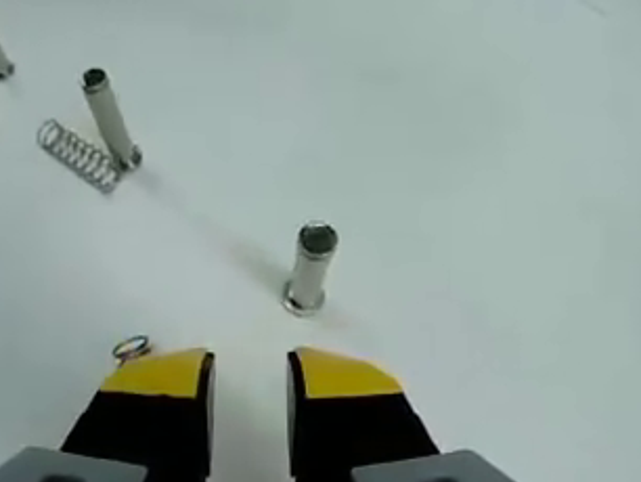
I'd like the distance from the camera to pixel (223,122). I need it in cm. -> 21 cm from the camera.
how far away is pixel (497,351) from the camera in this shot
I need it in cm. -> 18 cm, roughly.
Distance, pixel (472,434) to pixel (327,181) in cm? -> roughly 13 cm
